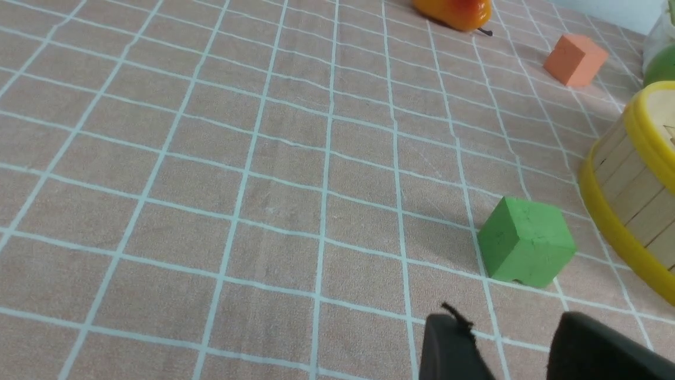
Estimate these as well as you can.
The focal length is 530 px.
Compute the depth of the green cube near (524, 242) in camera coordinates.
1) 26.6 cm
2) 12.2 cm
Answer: 1
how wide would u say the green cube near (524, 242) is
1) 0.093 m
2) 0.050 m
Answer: 2
